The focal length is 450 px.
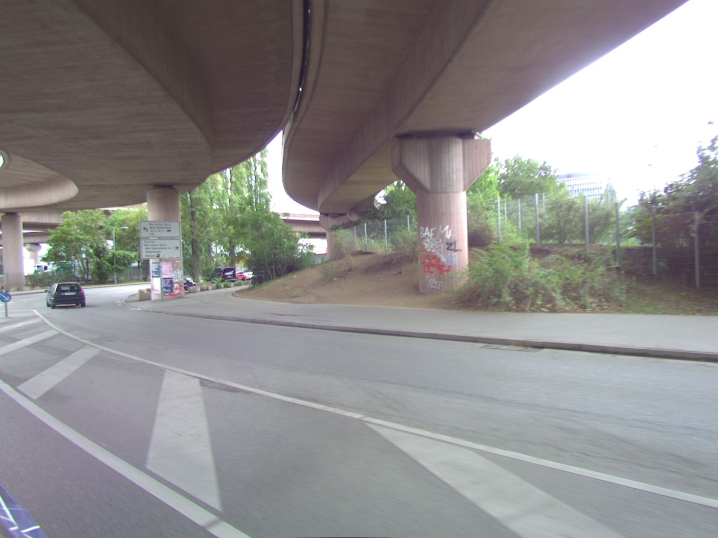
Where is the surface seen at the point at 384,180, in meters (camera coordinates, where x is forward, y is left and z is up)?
(31.19, -1.79, 5.99)

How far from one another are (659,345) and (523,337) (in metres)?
2.19

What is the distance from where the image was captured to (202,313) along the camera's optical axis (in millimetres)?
17618

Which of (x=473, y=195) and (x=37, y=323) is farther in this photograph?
(x=473, y=195)

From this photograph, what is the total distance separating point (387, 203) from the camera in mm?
47379

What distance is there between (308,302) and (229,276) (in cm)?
3697

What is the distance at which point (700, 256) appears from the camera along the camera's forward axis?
12.8 meters

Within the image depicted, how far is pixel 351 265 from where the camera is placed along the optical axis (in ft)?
82.9

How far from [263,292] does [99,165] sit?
10834mm

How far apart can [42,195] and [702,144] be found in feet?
153

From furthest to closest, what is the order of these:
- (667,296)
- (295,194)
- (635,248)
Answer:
1. (295,194)
2. (635,248)
3. (667,296)

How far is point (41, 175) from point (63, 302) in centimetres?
1864

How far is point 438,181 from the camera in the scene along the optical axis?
17307 millimetres

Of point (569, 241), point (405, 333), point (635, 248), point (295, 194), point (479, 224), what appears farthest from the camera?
point (295, 194)

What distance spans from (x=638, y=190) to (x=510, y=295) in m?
5.46

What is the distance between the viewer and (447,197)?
17280 millimetres

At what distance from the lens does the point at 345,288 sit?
21356 mm

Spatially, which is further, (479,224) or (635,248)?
(479,224)

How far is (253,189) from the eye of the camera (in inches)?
3035

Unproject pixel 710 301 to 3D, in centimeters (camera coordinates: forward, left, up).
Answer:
(1200, -925, -82)

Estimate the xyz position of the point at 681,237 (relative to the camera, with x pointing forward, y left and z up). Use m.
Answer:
(13.23, -9.39, 0.90)

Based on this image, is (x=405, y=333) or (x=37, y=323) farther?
(x=37, y=323)

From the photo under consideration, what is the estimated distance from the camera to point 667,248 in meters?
13.9
